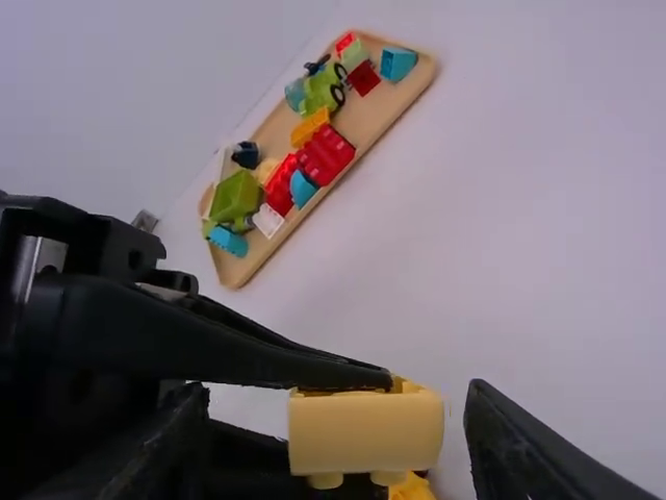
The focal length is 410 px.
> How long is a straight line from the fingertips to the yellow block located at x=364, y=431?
1.0 cm
